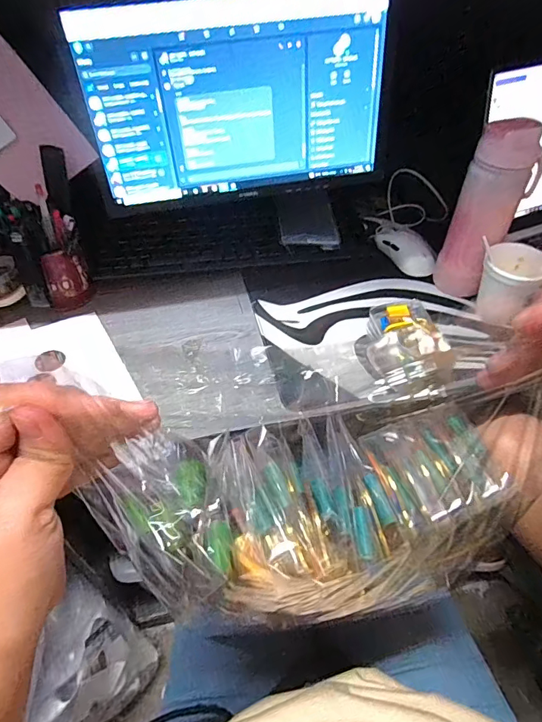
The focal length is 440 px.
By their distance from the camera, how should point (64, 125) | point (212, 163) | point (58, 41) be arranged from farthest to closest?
1. point (212, 163)
2. point (64, 125)
3. point (58, 41)

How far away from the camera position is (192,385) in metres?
0.557

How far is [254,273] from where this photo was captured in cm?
69.6

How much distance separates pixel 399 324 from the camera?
542 mm

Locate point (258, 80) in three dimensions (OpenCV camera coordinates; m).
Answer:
(-0.018, -0.389, 0.616)

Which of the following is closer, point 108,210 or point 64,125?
point 64,125

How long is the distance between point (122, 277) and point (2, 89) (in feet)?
0.888

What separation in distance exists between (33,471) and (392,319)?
46.1 centimetres

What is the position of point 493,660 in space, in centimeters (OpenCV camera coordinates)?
(46.2, 62.2, 92.1)

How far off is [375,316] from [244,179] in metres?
0.314

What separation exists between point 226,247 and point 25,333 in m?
0.324

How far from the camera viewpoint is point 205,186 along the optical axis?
68.4 centimetres

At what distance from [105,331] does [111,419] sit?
476 millimetres

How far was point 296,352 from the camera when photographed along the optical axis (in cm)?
59.0

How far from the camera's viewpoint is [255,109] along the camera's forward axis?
25.11 inches

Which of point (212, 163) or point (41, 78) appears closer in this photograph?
point (41, 78)

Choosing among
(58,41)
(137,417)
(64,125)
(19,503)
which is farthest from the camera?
(64,125)

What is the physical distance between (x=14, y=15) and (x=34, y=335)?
383 millimetres

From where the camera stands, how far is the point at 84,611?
70.7cm

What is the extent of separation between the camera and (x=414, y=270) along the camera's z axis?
694 millimetres

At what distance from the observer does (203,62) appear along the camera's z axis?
1.952ft

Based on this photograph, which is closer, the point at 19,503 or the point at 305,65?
the point at 19,503

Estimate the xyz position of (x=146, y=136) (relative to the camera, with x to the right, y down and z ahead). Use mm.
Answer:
(-177, -321, 629)
